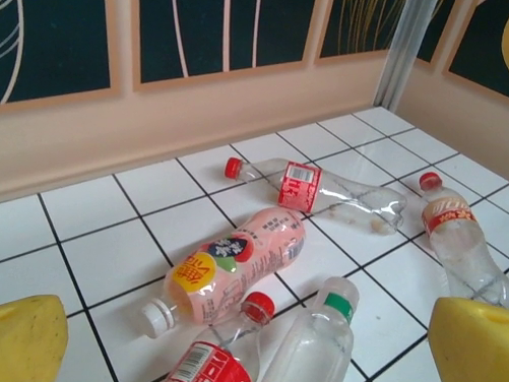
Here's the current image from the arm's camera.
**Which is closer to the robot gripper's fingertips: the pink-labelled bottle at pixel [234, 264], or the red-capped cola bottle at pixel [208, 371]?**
red-capped cola bottle

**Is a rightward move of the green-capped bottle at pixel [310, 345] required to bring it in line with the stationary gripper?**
no

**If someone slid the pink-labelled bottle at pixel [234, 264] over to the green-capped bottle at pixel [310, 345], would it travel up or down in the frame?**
down

